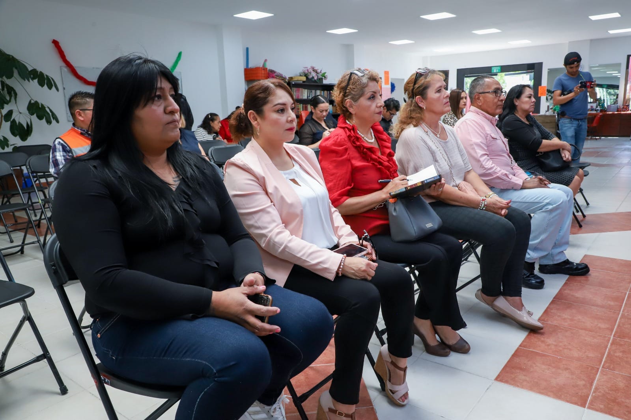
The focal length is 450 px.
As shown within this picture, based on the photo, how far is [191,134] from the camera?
3.86 meters

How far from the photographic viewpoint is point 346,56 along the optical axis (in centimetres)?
1251

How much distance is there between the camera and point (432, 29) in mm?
10758

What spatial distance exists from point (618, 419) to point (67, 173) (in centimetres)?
197

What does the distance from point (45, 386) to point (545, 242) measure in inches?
112

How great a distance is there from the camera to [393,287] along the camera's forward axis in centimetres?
161

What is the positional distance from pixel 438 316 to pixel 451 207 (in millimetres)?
602

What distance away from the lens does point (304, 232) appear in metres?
1.68

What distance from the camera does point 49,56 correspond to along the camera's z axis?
679 centimetres

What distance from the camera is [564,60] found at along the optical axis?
495cm

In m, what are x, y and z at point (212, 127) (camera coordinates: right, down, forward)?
(-1.61, -1.30, 7.00)

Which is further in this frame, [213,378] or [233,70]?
[233,70]

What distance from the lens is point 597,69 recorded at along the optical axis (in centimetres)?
1423

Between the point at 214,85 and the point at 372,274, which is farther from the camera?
the point at 214,85

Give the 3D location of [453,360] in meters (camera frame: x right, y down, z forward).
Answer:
(0.63, 0.69, 2.05)

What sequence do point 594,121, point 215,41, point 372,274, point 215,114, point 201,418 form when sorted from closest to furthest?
point 201,418, point 372,274, point 215,114, point 215,41, point 594,121

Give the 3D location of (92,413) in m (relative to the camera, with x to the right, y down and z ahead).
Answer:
(-0.88, 0.80, 1.76)

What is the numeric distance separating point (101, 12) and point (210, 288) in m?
7.63

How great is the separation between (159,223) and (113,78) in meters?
0.40

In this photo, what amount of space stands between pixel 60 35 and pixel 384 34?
7.19 metres

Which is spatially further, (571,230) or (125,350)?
(571,230)

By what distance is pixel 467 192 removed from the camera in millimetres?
2404

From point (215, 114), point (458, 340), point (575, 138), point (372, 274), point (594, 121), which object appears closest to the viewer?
point (372, 274)
